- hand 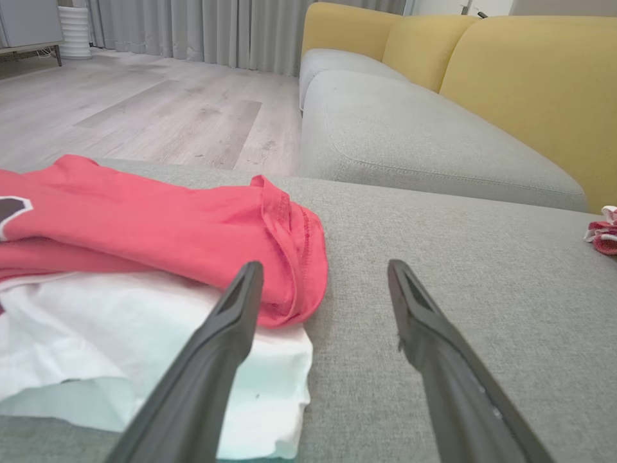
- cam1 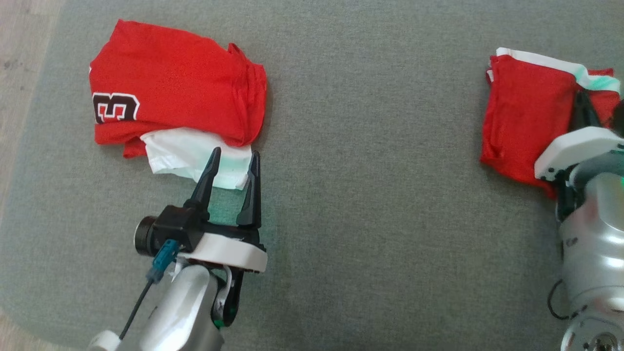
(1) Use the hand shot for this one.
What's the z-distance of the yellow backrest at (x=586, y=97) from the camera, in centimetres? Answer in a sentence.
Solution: From where the picture was taken, the yellow backrest at (x=586, y=97) is about 69.0 cm away.
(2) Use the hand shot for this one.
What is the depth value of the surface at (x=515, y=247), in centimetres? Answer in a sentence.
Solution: The z-distance from the camera to the surface at (x=515, y=247) is 26.1 cm.
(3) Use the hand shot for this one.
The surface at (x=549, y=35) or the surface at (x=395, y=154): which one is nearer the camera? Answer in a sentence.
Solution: Of the two, the surface at (x=549, y=35) and the surface at (x=395, y=154), the one nearest the camera is the surface at (x=395, y=154).
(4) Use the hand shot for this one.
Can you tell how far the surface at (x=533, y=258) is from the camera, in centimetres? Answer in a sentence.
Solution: The surface at (x=533, y=258) has a depth from the camera of 24.9 cm.
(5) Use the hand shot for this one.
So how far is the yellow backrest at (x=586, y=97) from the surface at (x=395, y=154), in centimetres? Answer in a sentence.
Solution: As the crow flies, the yellow backrest at (x=586, y=97) to the surface at (x=395, y=154) is 53.6 cm.
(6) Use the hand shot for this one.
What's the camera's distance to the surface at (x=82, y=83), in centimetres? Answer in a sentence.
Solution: From the lens, the surface at (x=82, y=83) is about 199.1 cm away.
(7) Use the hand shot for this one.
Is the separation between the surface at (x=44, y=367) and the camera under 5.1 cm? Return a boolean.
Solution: False
